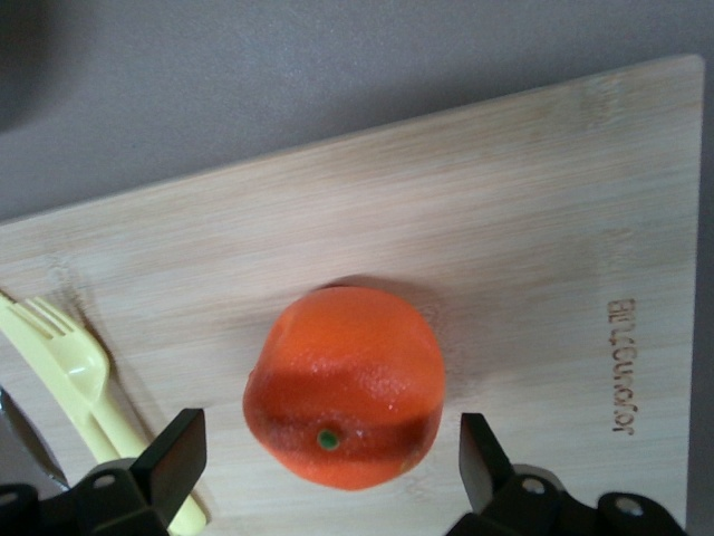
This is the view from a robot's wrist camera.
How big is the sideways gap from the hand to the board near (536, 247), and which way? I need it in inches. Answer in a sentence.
Taken left-right from the claw, the board near (536, 247) is located 3.1 in to the right.
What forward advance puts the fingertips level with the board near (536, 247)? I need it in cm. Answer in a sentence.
The forward distance from the fingertips along the tool axis to the board near (536, 247) is 1.0 cm.
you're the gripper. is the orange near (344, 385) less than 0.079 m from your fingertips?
yes
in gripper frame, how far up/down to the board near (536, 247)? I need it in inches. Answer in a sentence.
The TCP, moving up or down in the gripper's own frame to center on the board near (536, 247), needs to go 2.8 in up.
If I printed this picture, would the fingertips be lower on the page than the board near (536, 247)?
Yes.
